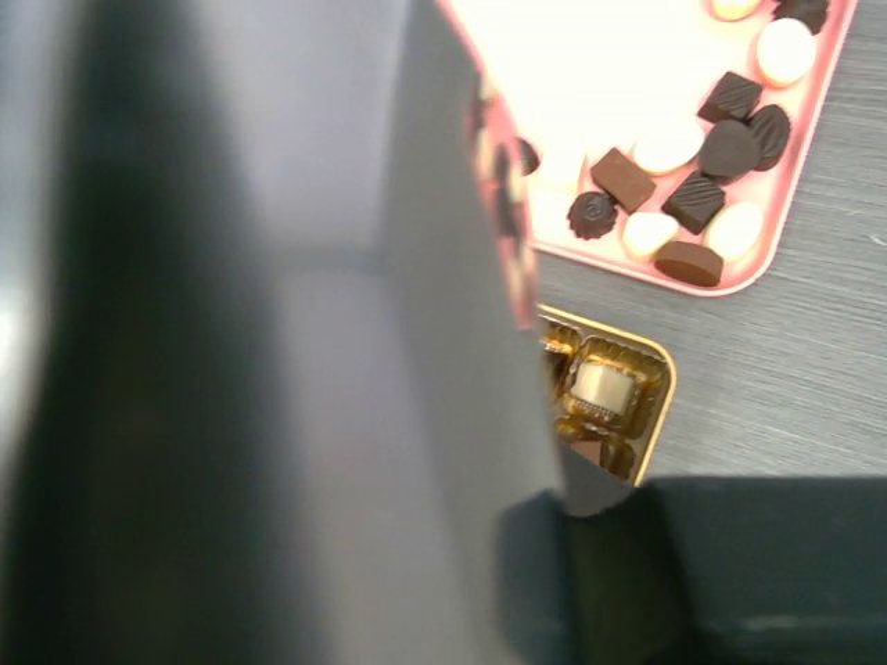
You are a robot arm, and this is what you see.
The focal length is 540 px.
Question: If the gripper moved a little to the left in this view, would it get closer to the chocolate at (x=617, y=173)?
Answer: no

Question: After a vertical cut through the gripper's center, which piece, right or left, should I keep to hold on to the chocolate at (x=617, y=173)?
Answer: right

